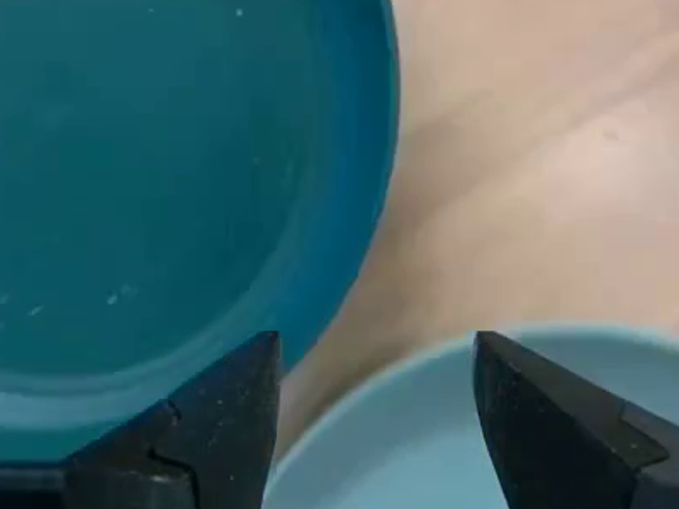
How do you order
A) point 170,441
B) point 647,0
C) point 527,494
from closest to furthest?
point 170,441
point 527,494
point 647,0

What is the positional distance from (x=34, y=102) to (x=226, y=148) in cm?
5.8

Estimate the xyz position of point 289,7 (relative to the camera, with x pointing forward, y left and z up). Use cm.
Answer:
(15.4, 1.4, 6.9)

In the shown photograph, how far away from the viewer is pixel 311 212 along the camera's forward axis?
15.7cm

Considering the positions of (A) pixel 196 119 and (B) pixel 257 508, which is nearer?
(B) pixel 257 508

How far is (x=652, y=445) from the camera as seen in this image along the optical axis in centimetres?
6.3

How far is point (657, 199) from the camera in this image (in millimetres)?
161

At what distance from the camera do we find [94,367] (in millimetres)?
166

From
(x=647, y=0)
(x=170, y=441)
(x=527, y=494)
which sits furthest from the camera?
(x=647, y=0)

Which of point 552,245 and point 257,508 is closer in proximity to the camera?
point 257,508

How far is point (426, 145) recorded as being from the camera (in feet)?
0.531

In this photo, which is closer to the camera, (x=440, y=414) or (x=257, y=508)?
(x=257, y=508)

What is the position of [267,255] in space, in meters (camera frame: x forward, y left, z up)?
(0.160, 0.021, 0.000)

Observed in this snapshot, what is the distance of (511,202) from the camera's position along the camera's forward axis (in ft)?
0.533

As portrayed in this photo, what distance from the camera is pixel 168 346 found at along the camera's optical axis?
0.164 meters

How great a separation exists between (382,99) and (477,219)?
1.86 inches

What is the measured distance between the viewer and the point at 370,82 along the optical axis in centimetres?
14.5

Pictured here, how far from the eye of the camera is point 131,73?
15.7 centimetres

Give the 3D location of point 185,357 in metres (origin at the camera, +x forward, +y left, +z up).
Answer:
(0.163, 0.046, -0.031)

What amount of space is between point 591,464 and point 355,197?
0.096m

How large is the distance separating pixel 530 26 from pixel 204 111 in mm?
97

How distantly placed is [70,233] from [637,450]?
0.507 feet

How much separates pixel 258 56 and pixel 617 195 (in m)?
0.111
